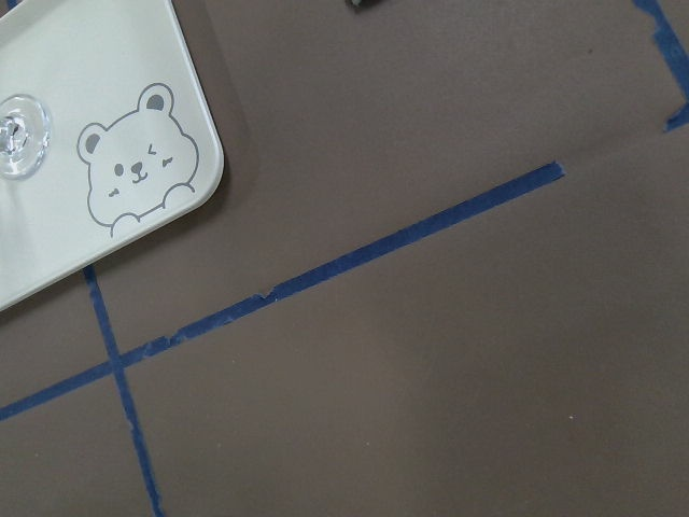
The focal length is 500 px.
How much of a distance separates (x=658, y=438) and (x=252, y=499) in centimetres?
23.8

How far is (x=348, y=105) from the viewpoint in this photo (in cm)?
31.4

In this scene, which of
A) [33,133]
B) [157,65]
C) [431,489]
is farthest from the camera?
[33,133]

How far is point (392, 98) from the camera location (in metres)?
0.304

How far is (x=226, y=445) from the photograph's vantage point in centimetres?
33.0

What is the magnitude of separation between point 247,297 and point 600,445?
0.728 feet

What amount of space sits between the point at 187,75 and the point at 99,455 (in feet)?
0.924

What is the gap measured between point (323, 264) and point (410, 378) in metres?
0.087

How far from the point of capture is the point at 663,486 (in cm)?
24.9

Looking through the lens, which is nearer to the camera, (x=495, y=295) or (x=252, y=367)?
(x=495, y=295)

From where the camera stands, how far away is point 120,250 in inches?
14.41

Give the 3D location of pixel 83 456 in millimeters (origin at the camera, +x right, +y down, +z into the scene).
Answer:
(-195, 148, 368)

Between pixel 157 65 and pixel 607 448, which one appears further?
pixel 157 65

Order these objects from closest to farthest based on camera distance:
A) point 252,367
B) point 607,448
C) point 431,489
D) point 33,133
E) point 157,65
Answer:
point 607,448 → point 431,489 → point 252,367 → point 157,65 → point 33,133

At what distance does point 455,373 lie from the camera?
284 millimetres

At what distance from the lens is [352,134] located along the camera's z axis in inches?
12.26

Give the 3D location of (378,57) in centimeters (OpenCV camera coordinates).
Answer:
(2.0, -12.3, 30.8)

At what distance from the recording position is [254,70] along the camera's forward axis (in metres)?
0.336

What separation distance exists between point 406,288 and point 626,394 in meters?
0.127

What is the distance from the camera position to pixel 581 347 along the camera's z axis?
0.264 meters

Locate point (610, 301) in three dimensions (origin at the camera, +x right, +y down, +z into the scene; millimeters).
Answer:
(139, 23, 260)

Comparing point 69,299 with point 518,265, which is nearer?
point 518,265

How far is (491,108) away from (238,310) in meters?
0.202
